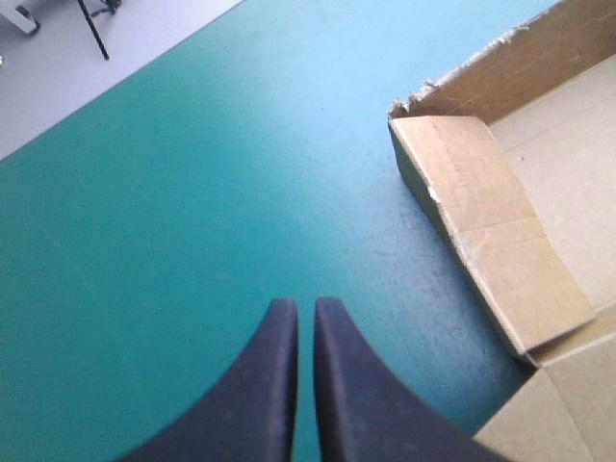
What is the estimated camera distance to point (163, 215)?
0.498 metres

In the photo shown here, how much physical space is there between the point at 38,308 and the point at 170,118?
24.8 centimetres

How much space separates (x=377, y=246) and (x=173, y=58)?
0.326 metres

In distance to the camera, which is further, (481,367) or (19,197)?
(19,197)

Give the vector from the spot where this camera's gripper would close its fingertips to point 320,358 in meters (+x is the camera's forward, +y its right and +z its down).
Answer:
(-0.023, 0.002, -0.001)

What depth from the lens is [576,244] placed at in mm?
366

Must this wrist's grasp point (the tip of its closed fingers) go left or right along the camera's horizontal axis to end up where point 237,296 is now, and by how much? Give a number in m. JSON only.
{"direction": "left", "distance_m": 0.064}

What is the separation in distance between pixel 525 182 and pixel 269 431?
0.376 meters

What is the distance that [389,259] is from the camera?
414 mm

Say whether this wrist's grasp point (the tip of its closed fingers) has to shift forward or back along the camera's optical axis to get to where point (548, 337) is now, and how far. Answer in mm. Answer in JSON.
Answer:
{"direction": "forward", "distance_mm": 157}

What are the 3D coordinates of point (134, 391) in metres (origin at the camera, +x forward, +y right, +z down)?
(0.453, -0.160, 0.174)

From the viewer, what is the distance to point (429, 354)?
38.3 cm

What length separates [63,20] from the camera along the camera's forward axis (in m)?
1.789

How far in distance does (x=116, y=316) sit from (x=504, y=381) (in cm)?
36.0

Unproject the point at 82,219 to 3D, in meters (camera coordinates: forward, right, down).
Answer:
(0.529, -0.245, 0.014)

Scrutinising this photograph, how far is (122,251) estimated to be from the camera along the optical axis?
0.501 metres

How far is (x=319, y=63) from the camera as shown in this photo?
49.1 centimetres

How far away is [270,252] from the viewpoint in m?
0.450

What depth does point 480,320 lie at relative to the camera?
0.378 m

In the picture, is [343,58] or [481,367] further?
[343,58]

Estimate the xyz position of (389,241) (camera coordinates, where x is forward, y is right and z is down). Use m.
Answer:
(0.419, 0.075, 0.030)

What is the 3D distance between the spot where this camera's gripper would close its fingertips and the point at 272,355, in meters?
0.034

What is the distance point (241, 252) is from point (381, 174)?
153 millimetres

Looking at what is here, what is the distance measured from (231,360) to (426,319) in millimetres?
178

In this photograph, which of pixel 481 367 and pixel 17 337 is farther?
pixel 17 337
